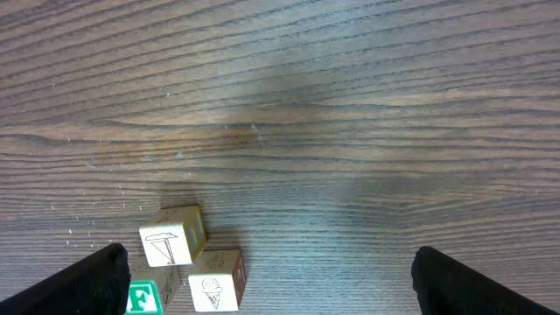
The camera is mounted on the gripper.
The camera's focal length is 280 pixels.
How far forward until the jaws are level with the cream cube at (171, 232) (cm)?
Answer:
Approximately 7.1 centimeters.
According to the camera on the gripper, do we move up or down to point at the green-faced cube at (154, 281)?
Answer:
Down.
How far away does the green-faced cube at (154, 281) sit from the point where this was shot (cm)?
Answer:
Approximately 19.0 centimeters.
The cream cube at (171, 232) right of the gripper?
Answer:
No.
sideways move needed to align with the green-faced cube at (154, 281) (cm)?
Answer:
Left: 8.3 centimeters.
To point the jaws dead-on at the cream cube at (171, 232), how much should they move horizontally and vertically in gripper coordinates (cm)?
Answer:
Left: 6.7 centimeters, down: 4.7 centimeters.
